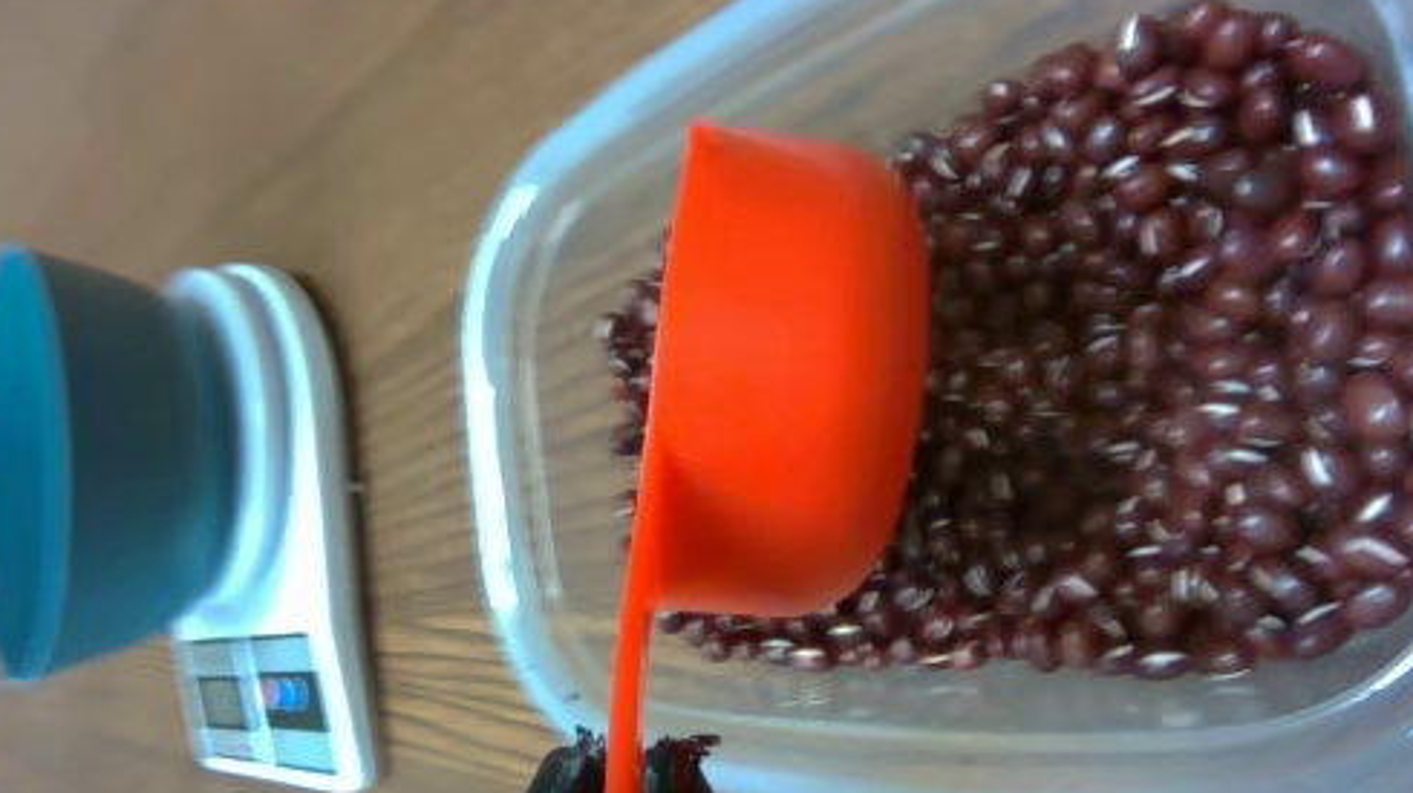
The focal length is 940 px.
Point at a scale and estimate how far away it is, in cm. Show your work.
Pixel: (272, 664)
Endpoints: (236, 267), (281, 779)
Apparent size = sqrt((281 - 236)^2 + (779 - 267)^2) = 514 px
Real size ≈ 21.1 cm
Distance = focal length * real size / apparent size = 940 * 21.1 / 514 = 38.6 cm
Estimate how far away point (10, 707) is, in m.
0.80
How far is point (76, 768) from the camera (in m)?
0.66
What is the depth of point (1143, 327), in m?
0.14
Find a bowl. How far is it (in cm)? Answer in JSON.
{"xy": [849, 56], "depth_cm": 13.8}
